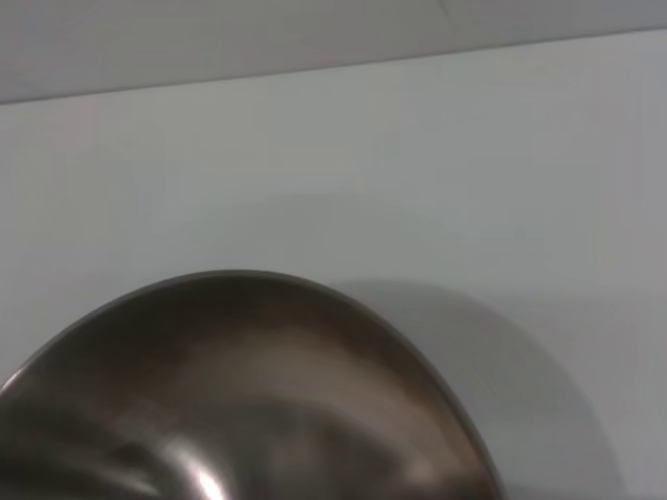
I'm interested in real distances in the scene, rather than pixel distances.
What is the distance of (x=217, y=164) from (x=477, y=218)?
0.541ft

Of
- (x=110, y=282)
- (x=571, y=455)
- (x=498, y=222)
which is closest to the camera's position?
(x=571, y=455)

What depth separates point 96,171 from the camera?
415 mm

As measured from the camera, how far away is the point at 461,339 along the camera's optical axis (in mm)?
276

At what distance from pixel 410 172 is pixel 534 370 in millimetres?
121

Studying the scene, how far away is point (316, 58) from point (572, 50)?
0.142 m

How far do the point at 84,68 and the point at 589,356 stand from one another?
1.155ft

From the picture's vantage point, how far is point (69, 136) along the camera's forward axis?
0.440 metres

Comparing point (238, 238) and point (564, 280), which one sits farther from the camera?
point (238, 238)

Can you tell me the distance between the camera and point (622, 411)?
9.45 inches

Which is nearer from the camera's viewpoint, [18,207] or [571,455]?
[571,455]

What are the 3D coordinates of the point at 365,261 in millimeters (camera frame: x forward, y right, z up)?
(312, 12, -5)

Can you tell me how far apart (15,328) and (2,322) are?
0.012m

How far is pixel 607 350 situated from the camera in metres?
0.253

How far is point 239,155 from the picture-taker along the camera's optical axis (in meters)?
0.377

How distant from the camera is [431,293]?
0.954 ft

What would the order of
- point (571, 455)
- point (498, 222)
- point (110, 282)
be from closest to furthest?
point (571, 455) < point (498, 222) < point (110, 282)

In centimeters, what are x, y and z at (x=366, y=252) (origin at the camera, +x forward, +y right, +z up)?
(31.4, 1.3, -0.1)

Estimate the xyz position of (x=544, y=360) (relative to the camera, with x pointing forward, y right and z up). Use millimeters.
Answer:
(259, 83, -45)

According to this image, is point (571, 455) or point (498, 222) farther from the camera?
point (498, 222)

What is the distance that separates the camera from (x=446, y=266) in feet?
0.966

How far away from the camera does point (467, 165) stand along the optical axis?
0.317 m

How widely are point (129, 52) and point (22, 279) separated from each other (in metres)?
0.155
